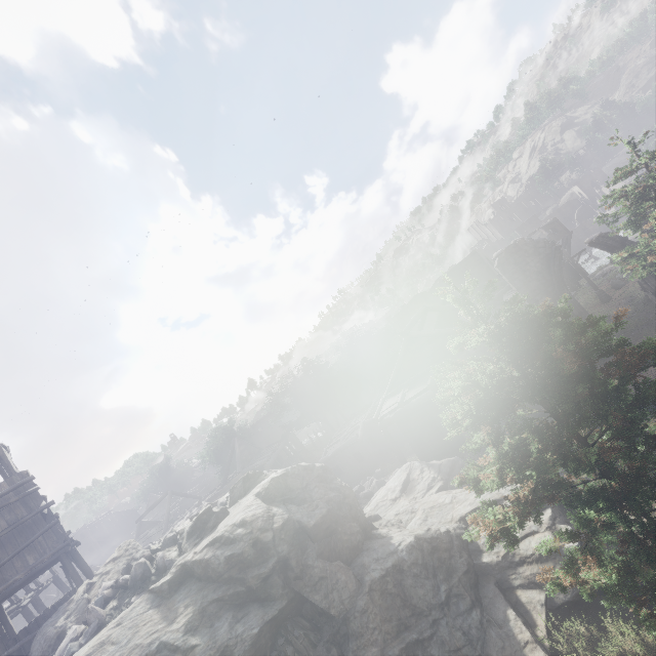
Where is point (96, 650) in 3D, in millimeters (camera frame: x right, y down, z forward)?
(-5222, 7283, 7410)

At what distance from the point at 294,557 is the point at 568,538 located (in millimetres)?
6759

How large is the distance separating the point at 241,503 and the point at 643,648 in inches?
405

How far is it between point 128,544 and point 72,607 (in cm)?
224

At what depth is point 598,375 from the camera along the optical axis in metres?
4.77

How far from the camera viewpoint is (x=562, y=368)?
4.82 metres

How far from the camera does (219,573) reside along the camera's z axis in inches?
331

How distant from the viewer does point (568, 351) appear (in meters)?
4.95

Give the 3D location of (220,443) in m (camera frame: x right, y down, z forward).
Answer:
(-16.04, 17.27, 49.12)

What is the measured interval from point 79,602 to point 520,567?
14.6m

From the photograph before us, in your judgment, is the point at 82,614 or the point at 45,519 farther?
the point at 45,519

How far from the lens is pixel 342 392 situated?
4641 centimetres

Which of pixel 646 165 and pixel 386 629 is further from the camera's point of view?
pixel 646 165

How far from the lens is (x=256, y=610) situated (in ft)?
25.8

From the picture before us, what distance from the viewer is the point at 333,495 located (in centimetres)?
1129

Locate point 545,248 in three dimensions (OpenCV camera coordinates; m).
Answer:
(12.63, -4.61, 19.02)

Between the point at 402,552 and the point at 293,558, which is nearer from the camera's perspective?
the point at 293,558

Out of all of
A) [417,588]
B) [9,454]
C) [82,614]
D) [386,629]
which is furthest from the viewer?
[9,454]

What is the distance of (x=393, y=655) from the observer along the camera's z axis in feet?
24.7

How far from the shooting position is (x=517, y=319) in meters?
5.21

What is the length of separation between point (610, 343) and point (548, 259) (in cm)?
1591

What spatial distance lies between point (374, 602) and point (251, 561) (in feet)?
10.7

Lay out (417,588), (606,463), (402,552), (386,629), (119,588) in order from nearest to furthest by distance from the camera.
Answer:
(606,463) → (386,629) → (417,588) → (402,552) → (119,588)
